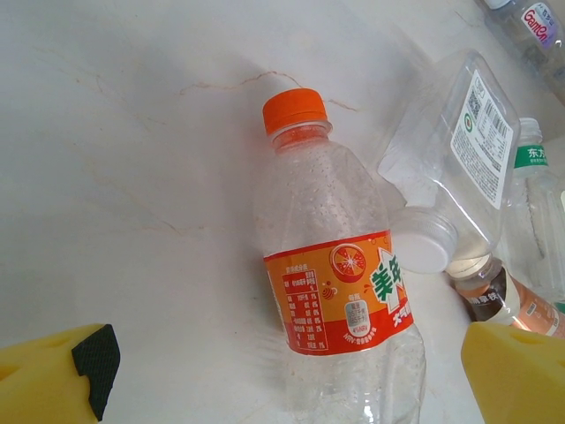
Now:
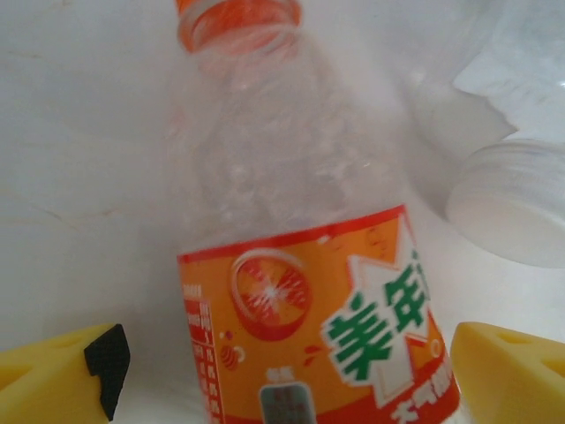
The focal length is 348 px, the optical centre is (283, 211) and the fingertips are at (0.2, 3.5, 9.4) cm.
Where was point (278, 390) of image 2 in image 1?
[353, 304]
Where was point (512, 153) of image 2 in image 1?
[412, 212]
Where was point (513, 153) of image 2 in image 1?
[413, 212]
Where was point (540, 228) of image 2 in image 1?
[429, 249]
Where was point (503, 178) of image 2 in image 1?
[412, 224]
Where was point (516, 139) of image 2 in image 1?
[411, 206]
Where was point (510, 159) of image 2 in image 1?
[412, 215]
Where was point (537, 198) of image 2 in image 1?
[428, 234]
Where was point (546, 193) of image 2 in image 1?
[432, 232]
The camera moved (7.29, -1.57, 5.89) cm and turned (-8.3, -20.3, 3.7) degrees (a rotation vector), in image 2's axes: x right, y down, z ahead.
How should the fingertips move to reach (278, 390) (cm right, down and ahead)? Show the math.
Match in image 1: (353, 304)
Lens distortion: small
Corrected for the turn = (353, 304) rotated by (8.3, 20.3, -3.7) degrees = (499, 251)
Parallax in x = 499 - 278 = 221 px
Pixels from centre = 499 - 283 = 216 px
Depth = (focal length * move right - pixels from centre * move ahead) / parallax = (348 * 7.29 - 216 * 5.89) / 221 = (2536.92 - 1272.24) / 221 = 1264.68 / 221 = 5.7 cm
Right of the camera = (x - centre x) * depth / focal length = (278 - 283) * 5.7 / 348 = -0.1 cm
Down from the camera = (y - centre y) * depth / focal length = (390 - 211) * 5.7 / 348 = 2.9 cm
From the fingertips = (right, down, depth) - fingertips = (-0.1, 2.9, 5.7) - (0.2, 3.5, 9.4) = (-0.3, -0.6, -3.7) cm
Is that point where the fingertips would close? no
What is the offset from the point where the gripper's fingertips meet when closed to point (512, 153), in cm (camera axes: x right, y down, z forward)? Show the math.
Match in image 1: (412, 212)
Lens distortion: small
Corrected for the turn = (412, 212) rotated by (8.3, 20.3, -3.7) degrees = (583, 140)
Parallax in x = 583 - 512 = 71 px
Pixels from centre = 583 - 283 = 300 px
Depth = (focal length * move right - pixels from centre * move ahead) / parallax = (348 * 7.29 - 300 * 5.89) / 71 = (2536.92 - 1767) / 71 = 769.92 / 71 = 10.8 cm
Right of the camera = (x - centre x) * depth / focal length = (512 - 283) * 10.8 / 348 = 7.1 cm
Down from the camera = (y - centre y) * depth / focal length = (153 - 211) * 10.8 / 348 = -1.8 cm
From the fingertips = (right, down, depth) - fingertips = (7.1, -1.8, 10.8) - (0.2, 3.5, 9.4) = (6.9, -5.3, 1.4) cm
Is that point where the fingertips would close? no
